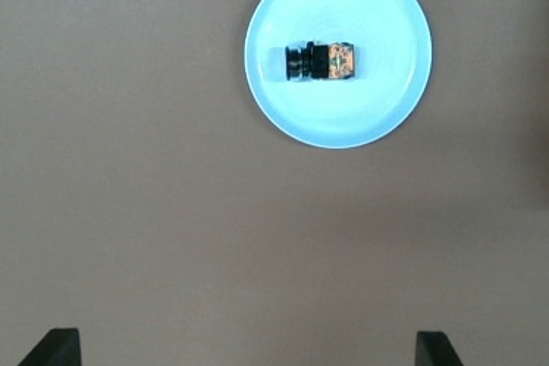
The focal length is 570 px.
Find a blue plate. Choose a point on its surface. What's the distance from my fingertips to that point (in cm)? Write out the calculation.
Where the fingertips would meet: pixel (247, 362), depth ≈ 16.4 cm
Blue plate: pixel (332, 0), depth ≈ 56.7 cm
Ahead = object depth − fingertip depth = 56.7 − 16.4 = 40.3 cm
Right of the fingertips ≈ 5.9 cm
Down from the fingertips ≈ -20.8 cm
Total distance = √(ahead² + right² + down²) = √(40.3² + 5.9² + (-20.8)²) = 45.7 cm
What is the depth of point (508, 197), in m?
0.608
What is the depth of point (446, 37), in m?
0.580
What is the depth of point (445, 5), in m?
0.574
